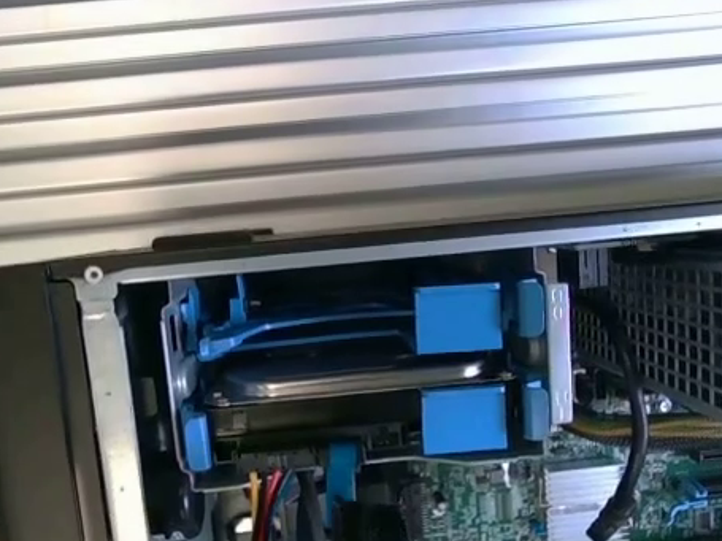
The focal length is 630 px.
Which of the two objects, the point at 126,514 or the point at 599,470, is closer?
the point at 126,514

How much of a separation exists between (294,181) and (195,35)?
0.093 metres

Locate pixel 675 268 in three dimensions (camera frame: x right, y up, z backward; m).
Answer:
(0.110, 0.000, -0.226)

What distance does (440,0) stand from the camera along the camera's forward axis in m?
0.343

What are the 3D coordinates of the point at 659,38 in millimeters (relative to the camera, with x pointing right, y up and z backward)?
(164, 127, -358)

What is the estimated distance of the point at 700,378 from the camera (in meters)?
0.216

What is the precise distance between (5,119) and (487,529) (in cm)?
34.5

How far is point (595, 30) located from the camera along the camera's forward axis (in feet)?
1.162

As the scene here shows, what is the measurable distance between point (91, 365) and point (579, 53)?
0.306 metres

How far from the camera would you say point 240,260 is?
170 millimetres

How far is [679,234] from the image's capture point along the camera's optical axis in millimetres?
186

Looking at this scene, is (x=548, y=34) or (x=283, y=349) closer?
(x=283, y=349)

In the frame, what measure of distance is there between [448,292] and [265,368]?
0.065m

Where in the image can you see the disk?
(345,378)

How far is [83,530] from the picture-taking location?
0.172 metres

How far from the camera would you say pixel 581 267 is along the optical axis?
210 mm

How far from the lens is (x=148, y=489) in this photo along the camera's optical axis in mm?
177

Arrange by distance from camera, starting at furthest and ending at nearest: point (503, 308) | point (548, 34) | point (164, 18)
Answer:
point (548, 34) > point (164, 18) > point (503, 308)
